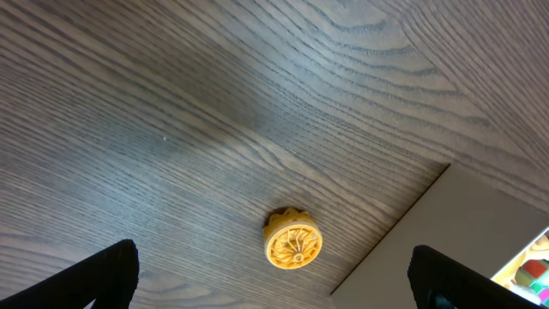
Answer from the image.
Q1. The yellow wheel: how wide?
A1. roughly 4.9 centimeters

